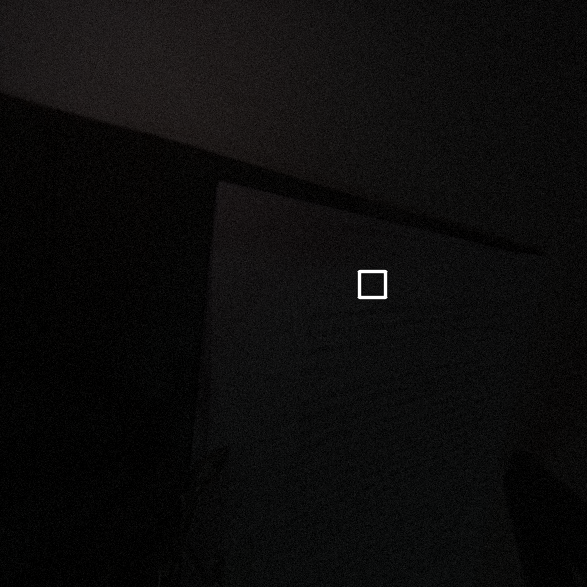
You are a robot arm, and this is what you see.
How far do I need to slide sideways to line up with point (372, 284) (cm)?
1.7 centimeters right, roughly.
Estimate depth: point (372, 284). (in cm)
It's roughly 13.9 centimeters from the lens.
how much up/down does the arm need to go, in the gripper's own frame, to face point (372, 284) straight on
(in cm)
About 2.7 centimeters up.
